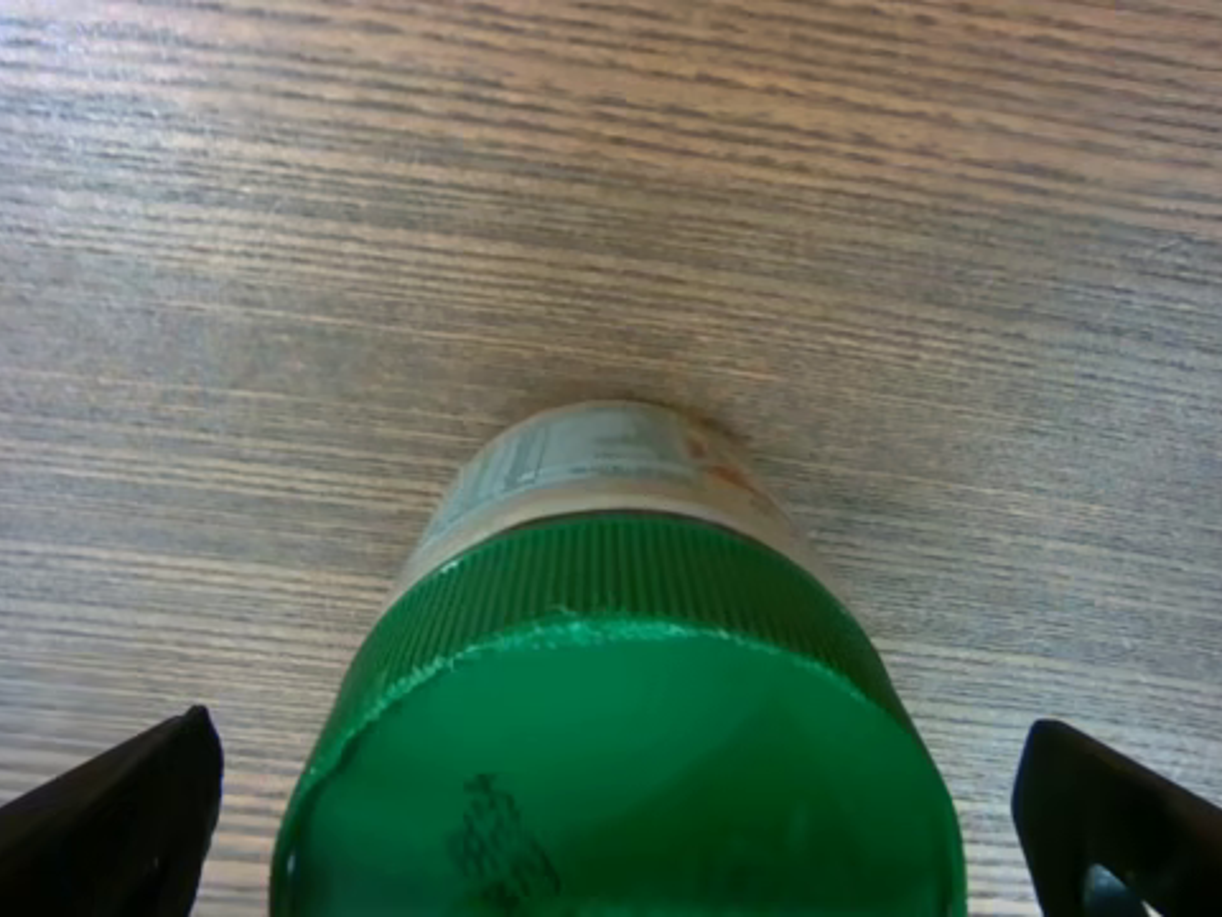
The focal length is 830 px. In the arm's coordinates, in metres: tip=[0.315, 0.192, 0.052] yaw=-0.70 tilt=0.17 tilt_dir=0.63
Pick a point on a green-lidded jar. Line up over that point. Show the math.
Green-lidded jar: pixel (617, 742)
Spot straight below the gripper: (616, 760)
Offset right in the image ≈ -0.001 m
Offset up in the image ≈ 0.018 m
Image right, in the arm's axes = (cos(yaw), sin(yaw)) = (cos(-0.70), sin(-0.70)) = (0.765, -0.644)
Image up, in the arm's axes = (-sin(yaw), cos(yaw)) = (0.644, 0.765)
Move = offset right × image right + offset up × image up = -0.001 × (0.765, -0.644) + 0.018 × (0.644, 0.765) = (0.011, 0.014) m
Target = tip + move = (0.315, 0.192) + (0.011, 0.014) = (0.326, 0.206) m
Distance to move = √(0.011² + 0.014²) = 0.018 m
Already lined up (within 0.02 m)? 0.018 < 0.02, so yes
